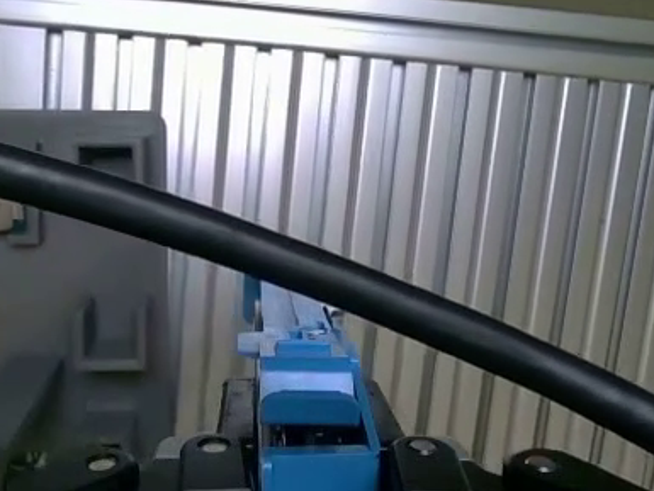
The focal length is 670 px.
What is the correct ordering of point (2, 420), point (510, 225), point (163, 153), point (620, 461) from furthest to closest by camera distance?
1. point (620, 461)
2. point (510, 225)
3. point (163, 153)
4. point (2, 420)

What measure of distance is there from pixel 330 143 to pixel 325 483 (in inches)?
11.93

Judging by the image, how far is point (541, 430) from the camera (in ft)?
1.478

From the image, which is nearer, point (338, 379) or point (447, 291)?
point (338, 379)

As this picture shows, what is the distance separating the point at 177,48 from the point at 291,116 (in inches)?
3.01

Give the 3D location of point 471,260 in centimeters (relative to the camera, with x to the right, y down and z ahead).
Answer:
(8.8, 0.9, 42.6)

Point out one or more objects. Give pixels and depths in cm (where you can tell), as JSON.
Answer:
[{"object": "black cable", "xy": [219, 253]}, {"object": "slatted table", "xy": [524, 238], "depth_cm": 42.8}, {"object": "grey fixture", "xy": [33, 323], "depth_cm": 37.5}]

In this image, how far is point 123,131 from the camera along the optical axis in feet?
1.197

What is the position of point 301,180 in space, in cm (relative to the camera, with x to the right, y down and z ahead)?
(-1.6, -3.8, 39.7)

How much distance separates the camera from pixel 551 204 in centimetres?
42.8

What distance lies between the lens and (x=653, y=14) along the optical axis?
1349 millimetres

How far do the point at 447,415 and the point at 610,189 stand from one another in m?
0.174

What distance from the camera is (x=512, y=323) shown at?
0.434m

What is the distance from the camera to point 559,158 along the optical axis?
16.72 inches

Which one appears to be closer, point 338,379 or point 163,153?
point 338,379

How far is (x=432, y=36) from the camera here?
399 millimetres

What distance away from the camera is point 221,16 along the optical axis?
37.5cm

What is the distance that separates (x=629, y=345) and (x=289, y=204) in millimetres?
237
